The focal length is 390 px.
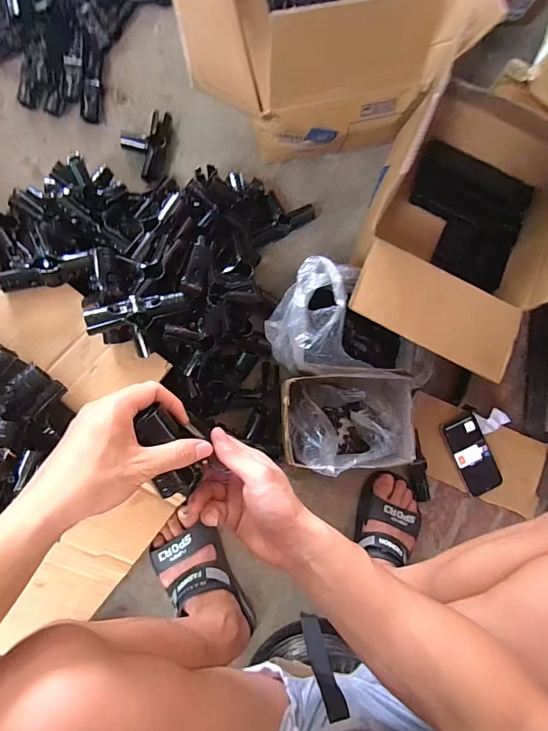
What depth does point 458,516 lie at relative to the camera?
721 mm

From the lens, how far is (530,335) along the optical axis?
0.767 m

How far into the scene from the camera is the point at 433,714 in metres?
0.312

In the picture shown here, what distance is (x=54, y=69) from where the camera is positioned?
0.730 m

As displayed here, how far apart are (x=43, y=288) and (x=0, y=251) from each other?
0.129m

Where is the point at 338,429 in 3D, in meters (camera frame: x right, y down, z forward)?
(0.118, 0.117, 0.714)

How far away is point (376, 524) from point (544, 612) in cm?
31.3

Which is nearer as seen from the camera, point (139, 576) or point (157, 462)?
point (157, 462)

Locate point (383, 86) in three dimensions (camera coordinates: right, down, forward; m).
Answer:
(0.188, -0.480, 0.673)

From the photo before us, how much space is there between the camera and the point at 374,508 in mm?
661

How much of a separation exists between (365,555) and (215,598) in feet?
1.074

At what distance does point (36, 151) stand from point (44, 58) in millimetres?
174

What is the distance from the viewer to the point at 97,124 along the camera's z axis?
2.486 ft

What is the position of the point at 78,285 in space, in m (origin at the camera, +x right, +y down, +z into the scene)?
(-0.291, -0.118, 0.581)

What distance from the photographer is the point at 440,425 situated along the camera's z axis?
0.718 m

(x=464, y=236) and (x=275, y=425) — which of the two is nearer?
(x=275, y=425)

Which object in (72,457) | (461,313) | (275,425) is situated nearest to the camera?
(72,457)

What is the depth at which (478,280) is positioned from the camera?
29.73 inches

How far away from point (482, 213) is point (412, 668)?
2.542ft

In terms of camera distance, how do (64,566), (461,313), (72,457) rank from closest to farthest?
(72,457) → (64,566) → (461,313)

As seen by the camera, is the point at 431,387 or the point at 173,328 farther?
the point at 431,387

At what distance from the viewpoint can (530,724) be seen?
0.287 meters

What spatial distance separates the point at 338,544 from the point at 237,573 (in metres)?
0.406
